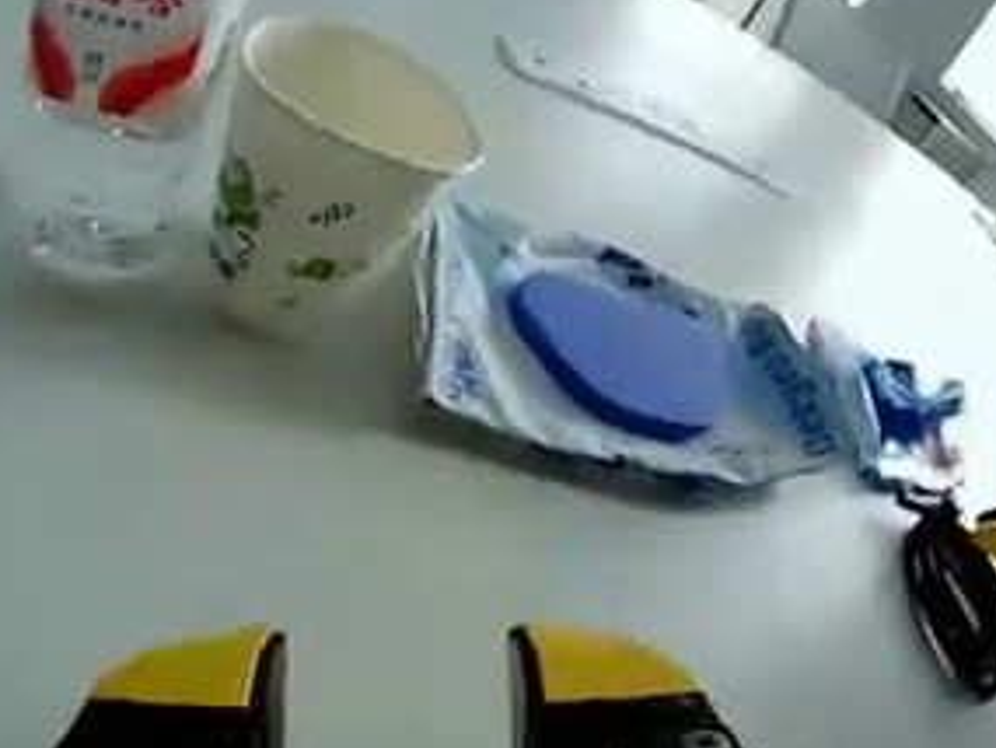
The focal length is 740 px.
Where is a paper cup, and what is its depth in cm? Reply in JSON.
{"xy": [344, 141], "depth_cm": 17.2}
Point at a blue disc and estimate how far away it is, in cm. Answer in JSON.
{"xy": [637, 365], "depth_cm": 27.7}
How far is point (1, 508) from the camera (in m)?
0.156
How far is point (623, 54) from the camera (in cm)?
60.9
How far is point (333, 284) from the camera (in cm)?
21.4
